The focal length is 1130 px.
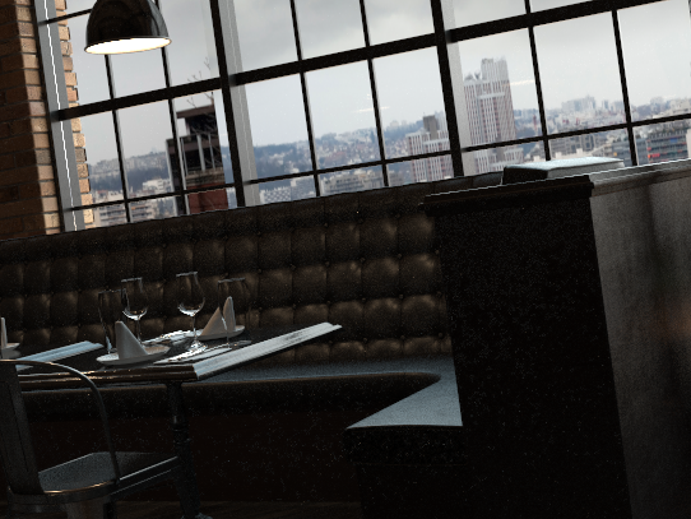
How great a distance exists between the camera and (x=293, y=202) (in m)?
5.14

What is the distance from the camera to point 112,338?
13.2ft

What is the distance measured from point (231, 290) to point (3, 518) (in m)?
2.07

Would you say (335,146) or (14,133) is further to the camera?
(14,133)

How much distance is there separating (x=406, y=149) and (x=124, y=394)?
5.70 ft

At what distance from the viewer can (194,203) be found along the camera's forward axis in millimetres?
6076

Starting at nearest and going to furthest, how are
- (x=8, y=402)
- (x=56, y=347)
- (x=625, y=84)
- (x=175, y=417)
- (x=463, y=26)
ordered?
(x=8, y=402), (x=175, y=417), (x=56, y=347), (x=625, y=84), (x=463, y=26)

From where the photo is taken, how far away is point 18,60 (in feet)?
20.6

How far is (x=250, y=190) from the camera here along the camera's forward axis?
5.87m

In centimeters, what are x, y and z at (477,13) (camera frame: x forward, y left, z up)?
(518, -61, 114)

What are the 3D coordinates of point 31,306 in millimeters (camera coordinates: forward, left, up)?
(5862, 1604, -238)

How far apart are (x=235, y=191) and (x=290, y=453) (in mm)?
1715

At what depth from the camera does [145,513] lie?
4775 mm

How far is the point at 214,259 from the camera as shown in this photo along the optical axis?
5.31 meters

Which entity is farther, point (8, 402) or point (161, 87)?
point (161, 87)

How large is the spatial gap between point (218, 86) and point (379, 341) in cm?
183

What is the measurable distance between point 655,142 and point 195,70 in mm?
2470

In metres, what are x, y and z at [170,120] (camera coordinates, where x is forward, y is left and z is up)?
(6.09, 0.94, 0.75)

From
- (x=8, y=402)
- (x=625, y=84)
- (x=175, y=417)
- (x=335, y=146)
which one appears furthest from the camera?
(x=335, y=146)

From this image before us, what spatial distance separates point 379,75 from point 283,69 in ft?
1.76

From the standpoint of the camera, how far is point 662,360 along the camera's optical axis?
3254 millimetres

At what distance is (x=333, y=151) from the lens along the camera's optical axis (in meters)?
5.63
